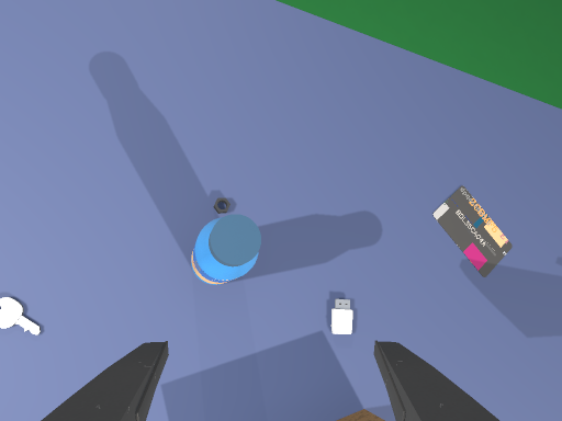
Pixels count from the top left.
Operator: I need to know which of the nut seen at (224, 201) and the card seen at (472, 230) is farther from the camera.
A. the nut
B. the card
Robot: B
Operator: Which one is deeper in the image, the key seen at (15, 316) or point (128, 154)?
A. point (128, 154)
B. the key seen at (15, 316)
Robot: A
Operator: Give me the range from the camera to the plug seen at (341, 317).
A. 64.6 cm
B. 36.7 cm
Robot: B
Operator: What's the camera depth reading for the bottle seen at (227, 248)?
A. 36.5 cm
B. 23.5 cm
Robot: B
